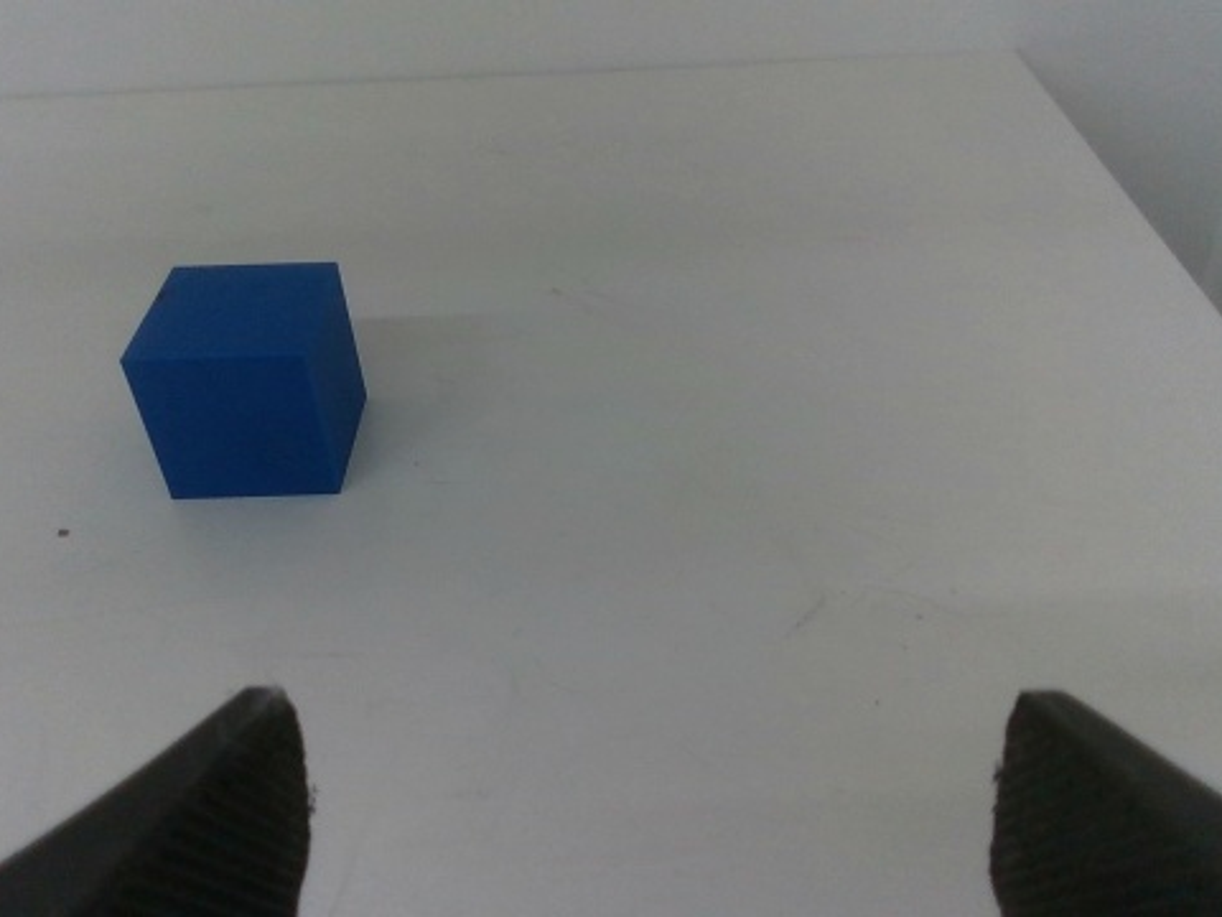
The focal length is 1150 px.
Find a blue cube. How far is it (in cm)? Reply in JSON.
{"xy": [243, 380], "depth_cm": 32.1}
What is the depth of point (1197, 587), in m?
0.306
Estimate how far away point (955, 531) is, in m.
0.326
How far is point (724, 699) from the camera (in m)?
0.285
